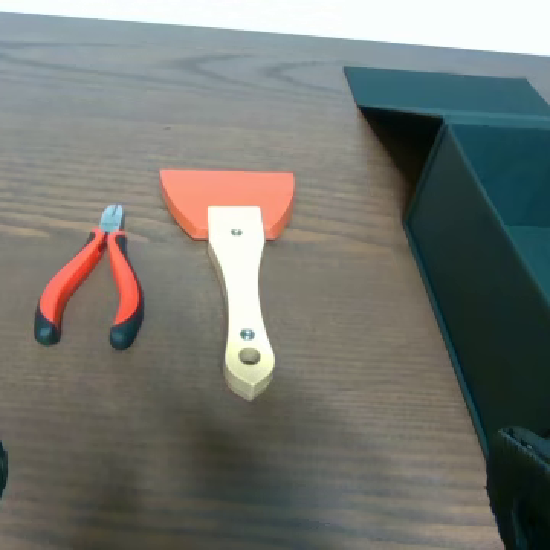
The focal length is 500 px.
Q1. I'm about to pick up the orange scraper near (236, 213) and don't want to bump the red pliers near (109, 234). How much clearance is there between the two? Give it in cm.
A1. 2.8

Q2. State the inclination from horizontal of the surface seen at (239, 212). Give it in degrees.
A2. 7

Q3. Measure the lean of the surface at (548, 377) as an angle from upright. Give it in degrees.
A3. 1

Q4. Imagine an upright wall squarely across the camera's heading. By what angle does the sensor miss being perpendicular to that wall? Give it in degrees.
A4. 43

